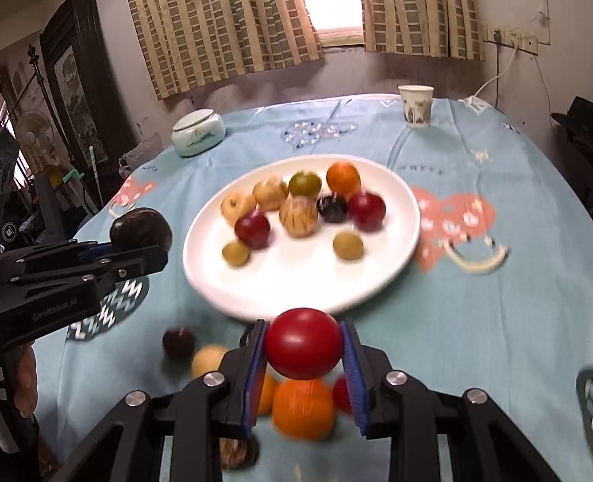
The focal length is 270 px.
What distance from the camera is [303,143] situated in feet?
1.655

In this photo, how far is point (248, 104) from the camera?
120.8cm

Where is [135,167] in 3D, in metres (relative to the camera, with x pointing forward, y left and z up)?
(1.038, 0.721, 0.337)

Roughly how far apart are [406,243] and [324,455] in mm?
187

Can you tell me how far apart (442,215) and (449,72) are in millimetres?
992

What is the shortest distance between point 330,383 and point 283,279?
111 mm

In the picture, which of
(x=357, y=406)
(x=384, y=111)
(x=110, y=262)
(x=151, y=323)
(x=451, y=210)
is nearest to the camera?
(x=357, y=406)

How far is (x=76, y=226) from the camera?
1.722 m

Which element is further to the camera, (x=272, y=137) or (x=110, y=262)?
(x=272, y=137)

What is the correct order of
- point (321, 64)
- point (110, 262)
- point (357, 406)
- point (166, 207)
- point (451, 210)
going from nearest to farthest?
point (357, 406) → point (110, 262) → point (451, 210) → point (166, 207) → point (321, 64)

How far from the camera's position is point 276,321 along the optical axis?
10.8 cm

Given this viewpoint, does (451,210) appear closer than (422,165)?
Yes

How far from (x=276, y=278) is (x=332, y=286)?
2.21 inches

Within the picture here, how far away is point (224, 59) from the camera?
967mm

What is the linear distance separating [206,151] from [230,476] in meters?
0.619

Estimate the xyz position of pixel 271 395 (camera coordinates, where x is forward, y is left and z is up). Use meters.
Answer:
(0.159, 0.017, -0.102)

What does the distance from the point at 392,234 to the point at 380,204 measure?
0.032 meters

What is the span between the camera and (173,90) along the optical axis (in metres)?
1.153

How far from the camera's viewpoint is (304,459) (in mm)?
141

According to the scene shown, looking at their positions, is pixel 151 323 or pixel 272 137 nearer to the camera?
pixel 151 323

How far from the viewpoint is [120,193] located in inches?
19.74

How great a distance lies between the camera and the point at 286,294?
0.800 feet

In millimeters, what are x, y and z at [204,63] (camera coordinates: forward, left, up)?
(1051, 444, 858)
